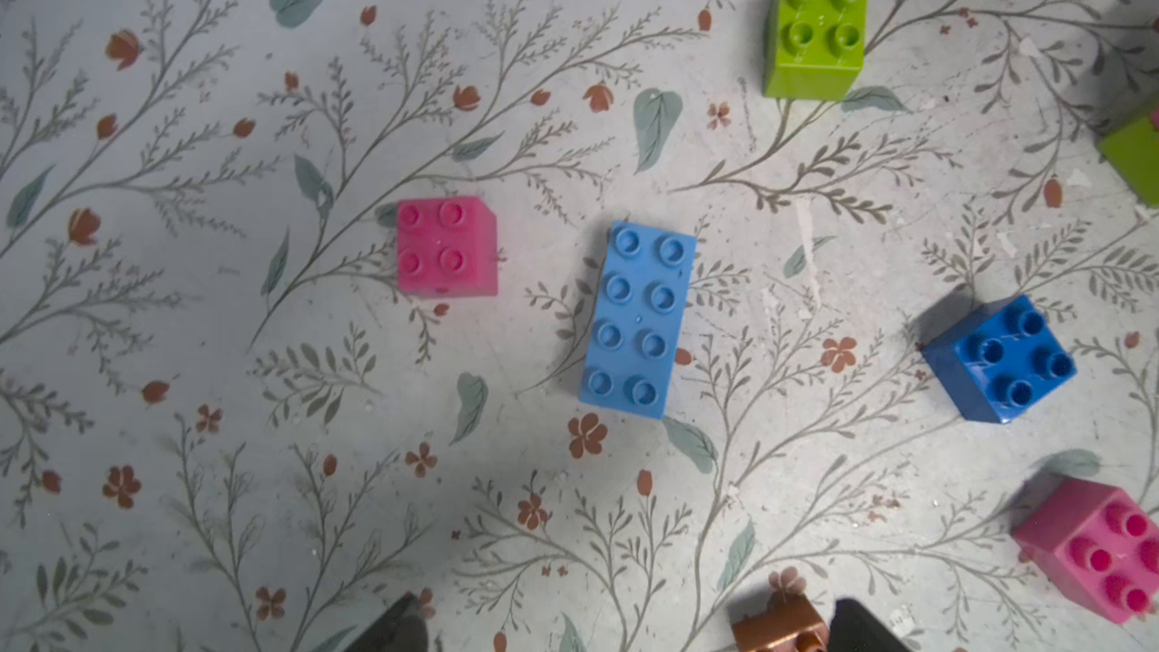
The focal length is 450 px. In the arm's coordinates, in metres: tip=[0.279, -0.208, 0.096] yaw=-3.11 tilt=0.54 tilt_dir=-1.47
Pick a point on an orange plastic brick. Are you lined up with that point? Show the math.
Orange plastic brick: at (783, 638)
Spot straight below the gripper: (643, 521)
Offset right in the image ≈ 0.049 m
Offset up in the image ≈ -0.033 m
Image right, in the arm's axes = (cos(yaw), sin(yaw)) = (cos(-3.11), sin(-3.11)) = (-1.000, -0.032)
Image up, in the arm's axes = (-sin(yaw), cos(yaw)) = (0.032, -1.000)
Move = offset right * image right + offset up * image up = 0.049 * (-1.000, -0.032) + (-0.033) * (0.032, -1.000) = (-0.050, 0.031) m
Goal = tip + move = (0.279, -0.208) + (-0.050, 0.031) = (0.229, -0.177) m
Distance to move = sqrt((-0.050)^2 + 0.031^2) = 0.059 m
Lined up (within 0.02 m)? 0.059 >= 0.02, so no
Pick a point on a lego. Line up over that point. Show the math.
Lego: at (1090, 538)
Spot straight below the gripper: (643, 521)
Offset right in the image ≈ 0.153 m
Offset up in the image ≈ 0.000 m
Image right, in the arm's axes = (cos(yaw), sin(yaw)) = (cos(-3.11), sin(-3.11)) = (-1.000, -0.032)
Image up, in the arm's axes = (-sin(yaw), cos(yaw)) = (0.032, -1.000)
Move = offset right * image right + offset up * image up = 0.153 * (-1.000, -0.032) + 0.000 * (0.032, -1.000) = (-0.153, -0.005) m
Goal = tip + move = (0.279, -0.208) + (-0.153, -0.005) = (0.126, -0.213) m
Distance to move = sqrt((-0.153)^2 + (-0.005)^2) = 0.153 m
Lined up to begin with (within 0.02 m)? 0.153 >= 0.02, so no
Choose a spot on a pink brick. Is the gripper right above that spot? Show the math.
Pink brick: at (445, 227)
Spot straight below the gripper: (643, 521)
Offset right in the image ≈ -0.071 m
Offset up in the image ≈ 0.103 m
Image right, in the arm's axes = (cos(yaw), sin(yaw)) = (cos(-3.11), sin(-3.11)) = (-1.000, -0.032)
Image up, in the arm's axes = (-sin(yaw), cos(yaw)) = (0.032, -1.000)
Move = offset right * image right + offset up * image up = -0.071 * (-1.000, -0.032) + 0.103 * (0.032, -1.000) = (0.074, -0.101) m
Goal = tip + move = (0.279, -0.208) + (0.074, -0.101) = (0.353, -0.309) m
Distance to move = sqrt(0.074^2 + (-0.101)^2) = 0.125 m
Lined up (within 0.02 m)? 0.125 >= 0.02, so no
